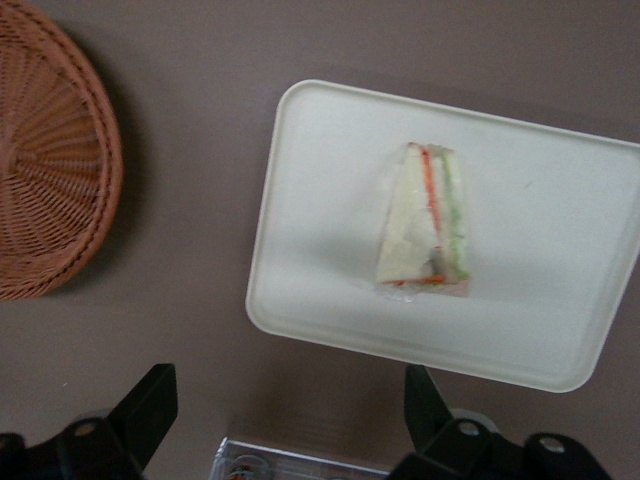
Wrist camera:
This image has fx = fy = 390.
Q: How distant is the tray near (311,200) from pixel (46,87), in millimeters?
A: About 287 mm
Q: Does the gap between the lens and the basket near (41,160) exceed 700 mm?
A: No
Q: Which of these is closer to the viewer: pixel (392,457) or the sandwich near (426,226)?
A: The sandwich near (426,226)
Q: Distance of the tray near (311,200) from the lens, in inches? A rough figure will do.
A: About 16 in
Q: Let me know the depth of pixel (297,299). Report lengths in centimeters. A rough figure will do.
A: About 42 cm
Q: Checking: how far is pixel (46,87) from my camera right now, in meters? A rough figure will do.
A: About 0.38 m
